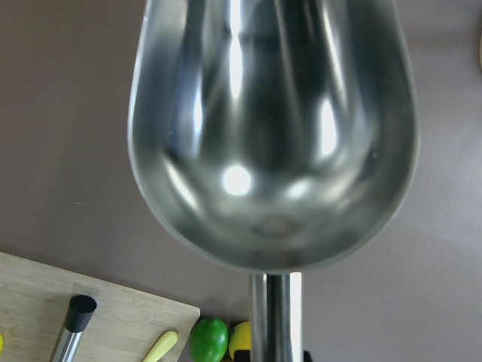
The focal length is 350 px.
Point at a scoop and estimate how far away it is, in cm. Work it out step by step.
Position in the image: (273, 128)
Edge pixels: (136, 181), (409, 181)
Apparent size = 409 - 136 = 273 px
True size ≈ 9.9 cm
Distance from the camera = focal length · true size / apparent size = 350 · 9.9 / 273 = 12.7 cm
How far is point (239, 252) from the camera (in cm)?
10.9
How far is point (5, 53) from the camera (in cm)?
35.4
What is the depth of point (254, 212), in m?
0.11
